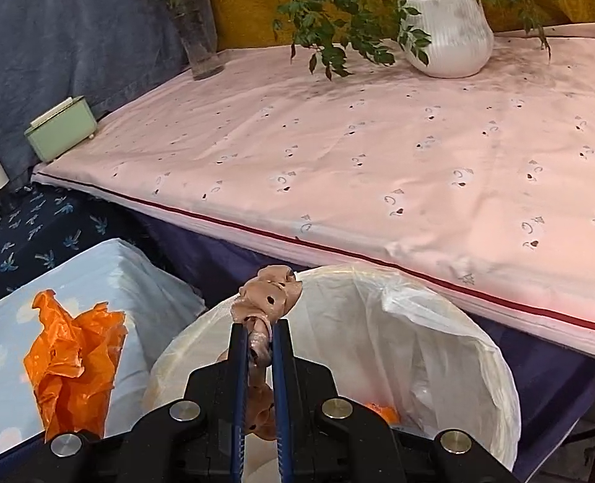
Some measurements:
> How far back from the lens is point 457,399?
roughly 0.258 meters
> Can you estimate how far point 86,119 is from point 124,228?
roughly 0.318 meters
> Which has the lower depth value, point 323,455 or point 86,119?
point 323,455
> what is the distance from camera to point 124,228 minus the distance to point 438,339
roughly 0.613 meters
